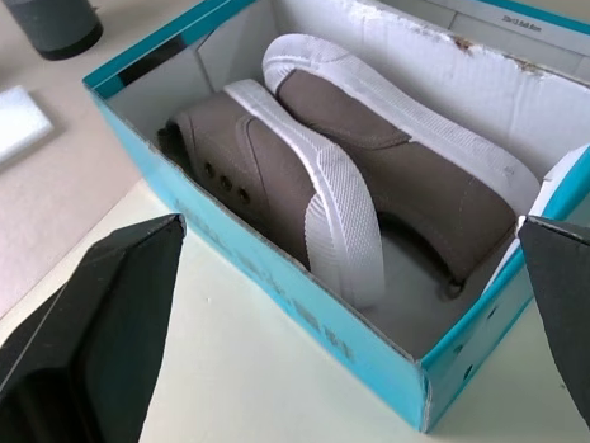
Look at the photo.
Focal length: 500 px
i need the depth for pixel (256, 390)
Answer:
Roughly 9.1 inches
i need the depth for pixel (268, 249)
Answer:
Roughly 7.5 inches
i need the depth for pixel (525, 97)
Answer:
Roughly 8.9 inches
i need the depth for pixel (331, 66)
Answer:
Roughly 10.6 inches
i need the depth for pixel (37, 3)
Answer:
Roughly 15.7 inches
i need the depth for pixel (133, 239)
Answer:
Roughly 3.3 inches
